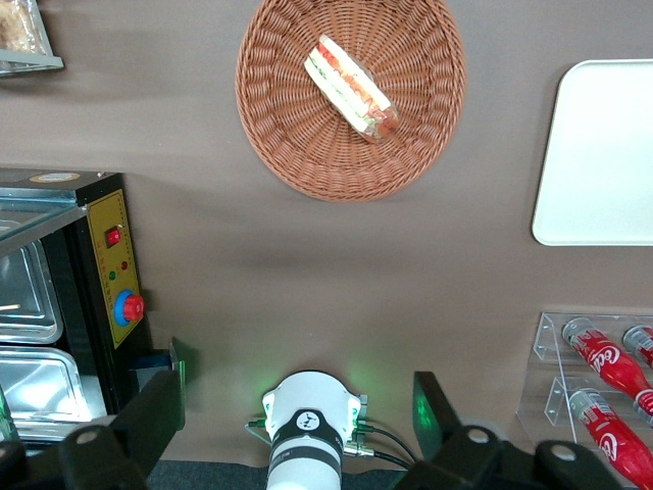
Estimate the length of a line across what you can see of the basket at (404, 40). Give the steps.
Real size ≈ 29.0 cm
Opposite edges: (237, 101), (462, 101)
Apparent size = 462 - 237 = 225 px
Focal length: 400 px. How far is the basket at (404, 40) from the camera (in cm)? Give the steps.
Depth = focal length · real size / apparent size = 400 · 29.0 / 225 = 51.6 cm
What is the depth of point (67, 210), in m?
0.484
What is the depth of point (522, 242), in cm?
63.2
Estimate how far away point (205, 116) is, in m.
0.575
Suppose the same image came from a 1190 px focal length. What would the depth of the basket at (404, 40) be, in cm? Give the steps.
Depth = focal length · real size / apparent size = 1190 · 29.0 / 225 = 153.4 cm
